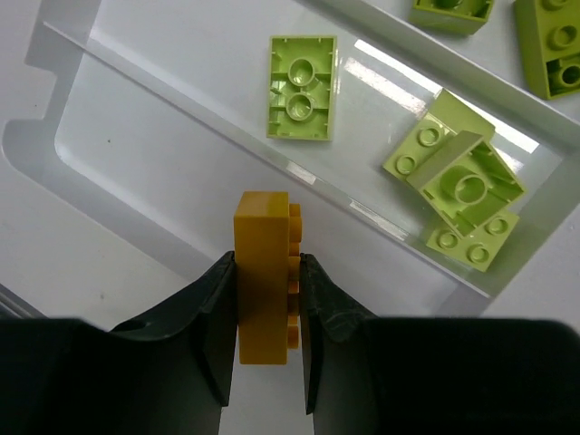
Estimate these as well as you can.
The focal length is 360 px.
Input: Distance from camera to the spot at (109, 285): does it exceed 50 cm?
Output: No
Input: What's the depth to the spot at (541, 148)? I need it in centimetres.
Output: 17.5 cm
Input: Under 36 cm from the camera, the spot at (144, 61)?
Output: Yes
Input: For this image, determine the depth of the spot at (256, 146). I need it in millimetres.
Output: 203 mm
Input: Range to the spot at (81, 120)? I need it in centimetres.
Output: 22.4 cm
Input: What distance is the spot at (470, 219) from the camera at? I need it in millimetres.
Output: 153 mm
